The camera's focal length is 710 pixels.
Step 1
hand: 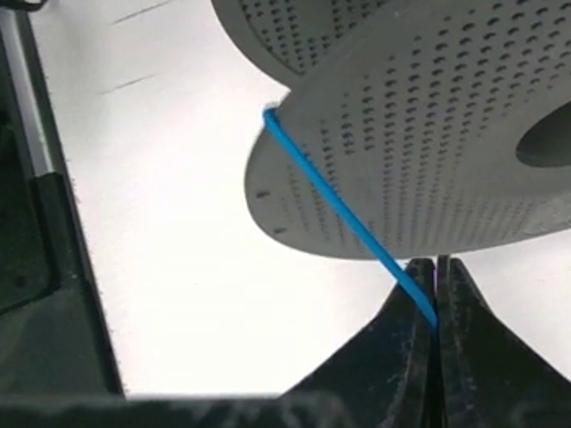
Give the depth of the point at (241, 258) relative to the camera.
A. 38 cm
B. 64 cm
A

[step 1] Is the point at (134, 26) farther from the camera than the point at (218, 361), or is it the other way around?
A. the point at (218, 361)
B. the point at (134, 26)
B

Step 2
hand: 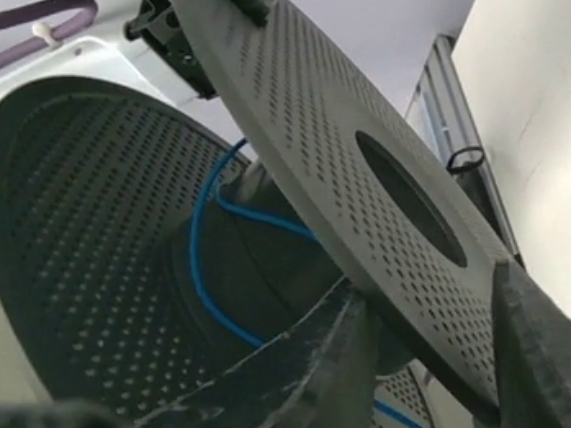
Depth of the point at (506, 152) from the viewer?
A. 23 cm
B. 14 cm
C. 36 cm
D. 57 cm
D

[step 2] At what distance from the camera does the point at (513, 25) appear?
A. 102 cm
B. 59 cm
B

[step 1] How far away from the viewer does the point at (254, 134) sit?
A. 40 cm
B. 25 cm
A

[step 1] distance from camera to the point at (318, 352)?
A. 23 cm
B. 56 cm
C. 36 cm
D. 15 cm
C

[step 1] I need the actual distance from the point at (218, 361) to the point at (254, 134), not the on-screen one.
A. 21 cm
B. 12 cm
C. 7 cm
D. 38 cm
B

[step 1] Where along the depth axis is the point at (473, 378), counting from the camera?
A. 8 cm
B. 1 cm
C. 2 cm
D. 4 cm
A

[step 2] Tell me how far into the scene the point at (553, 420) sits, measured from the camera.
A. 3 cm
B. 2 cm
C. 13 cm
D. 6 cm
D

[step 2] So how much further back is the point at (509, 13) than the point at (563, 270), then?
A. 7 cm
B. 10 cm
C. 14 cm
C

